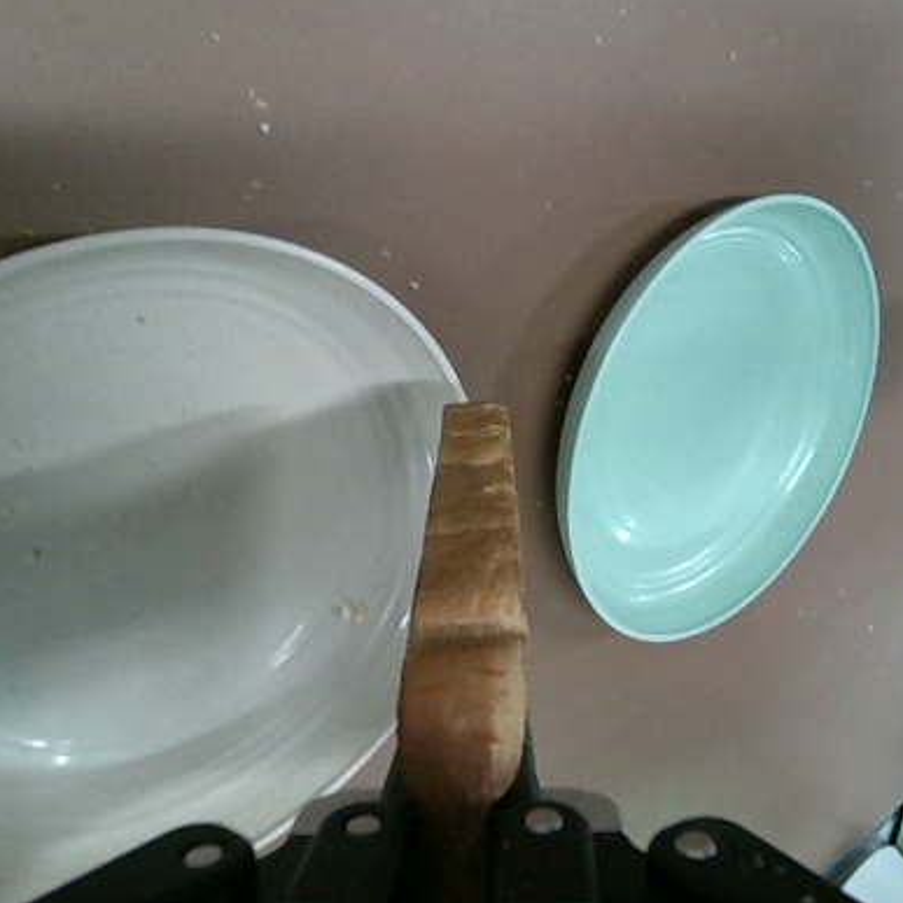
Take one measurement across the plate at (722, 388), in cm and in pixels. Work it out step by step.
Physical span ~ 19.6 cm
Opposite edges: (612, 621), (820, 203)
Span in pixels = sqrt((820 - 612)**2 + (621 - 203)**2) = 467 px
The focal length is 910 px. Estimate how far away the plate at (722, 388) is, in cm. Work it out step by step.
Distance from the camera = focal length * physical span / span in pixels = 910 * 19.6 / 467 = 38.2 cm
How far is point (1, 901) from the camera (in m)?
0.240
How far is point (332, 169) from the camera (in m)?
0.258
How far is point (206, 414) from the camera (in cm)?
25.2
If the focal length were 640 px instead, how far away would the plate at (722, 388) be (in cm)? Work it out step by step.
Distance from the camera = focal length * physical span / span in pixels = 640 * 19.6 / 467 = 26.9 cm
